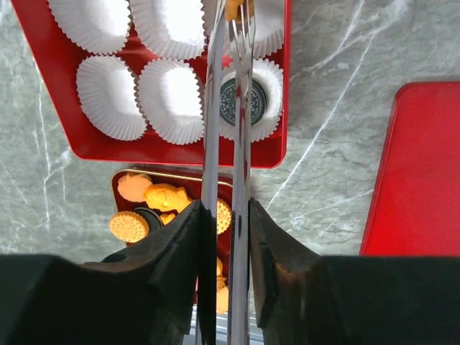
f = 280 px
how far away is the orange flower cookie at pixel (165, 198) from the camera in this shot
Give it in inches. I'd estimate 12.9 in.
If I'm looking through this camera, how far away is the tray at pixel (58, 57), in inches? Somewhere near 9.4 in.
